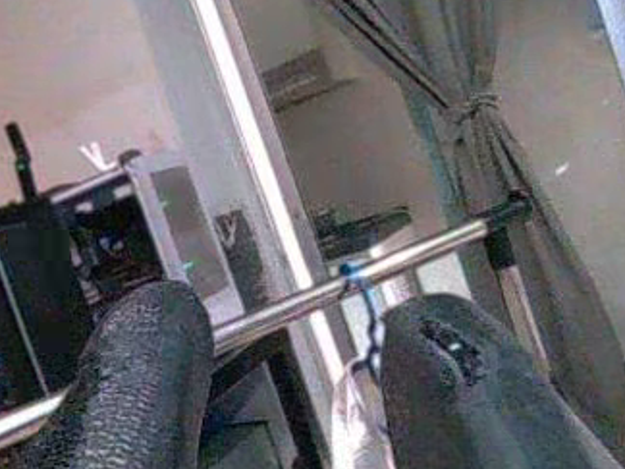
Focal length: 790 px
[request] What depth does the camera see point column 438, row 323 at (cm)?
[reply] 8.5
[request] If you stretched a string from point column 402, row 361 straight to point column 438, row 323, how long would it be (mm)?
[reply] 6
